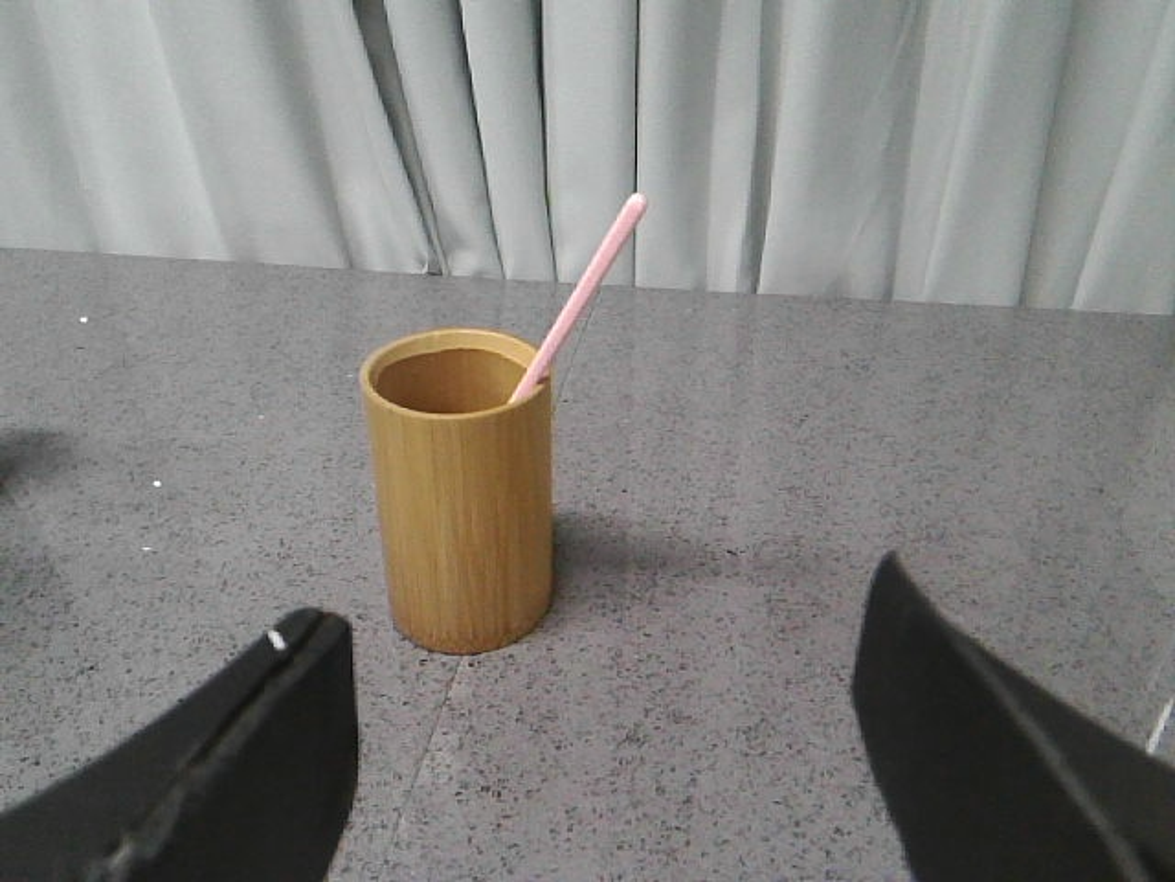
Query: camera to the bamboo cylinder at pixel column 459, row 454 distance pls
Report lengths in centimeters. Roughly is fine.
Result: around 36 centimeters
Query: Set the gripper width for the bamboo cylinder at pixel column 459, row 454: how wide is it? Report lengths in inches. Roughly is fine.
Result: around 3 inches
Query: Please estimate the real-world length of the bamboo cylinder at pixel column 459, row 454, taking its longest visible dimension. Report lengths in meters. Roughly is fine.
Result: around 0.15 meters
